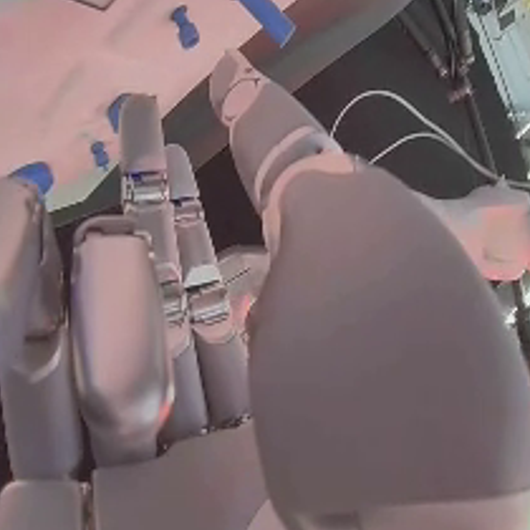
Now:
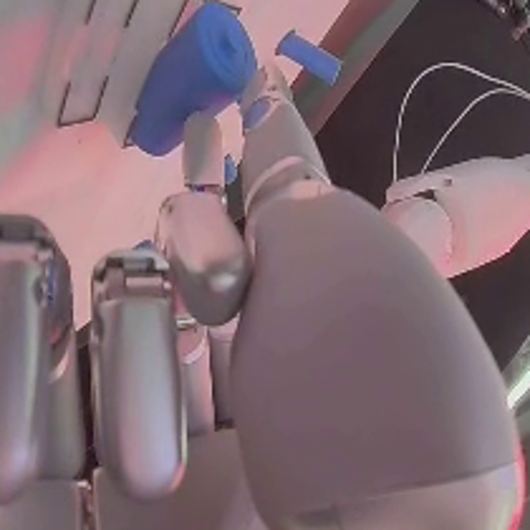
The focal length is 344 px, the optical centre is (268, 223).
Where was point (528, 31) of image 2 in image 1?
[463, 98]
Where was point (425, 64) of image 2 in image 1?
[367, 87]
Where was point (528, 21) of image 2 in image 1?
[466, 89]
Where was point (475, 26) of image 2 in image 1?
[416, 75]
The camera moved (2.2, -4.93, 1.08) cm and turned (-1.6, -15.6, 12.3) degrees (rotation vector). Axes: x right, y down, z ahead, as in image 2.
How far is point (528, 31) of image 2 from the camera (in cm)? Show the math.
In image 1: (463, 98)
Lens distortion: too large to triangulate
Depth by eye ~ 50.5 cm
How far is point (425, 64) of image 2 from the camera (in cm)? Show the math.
In image 1: (367, 87)
Lens distortion: too large to triangulate
Depth by eye ~ 60.1 cm
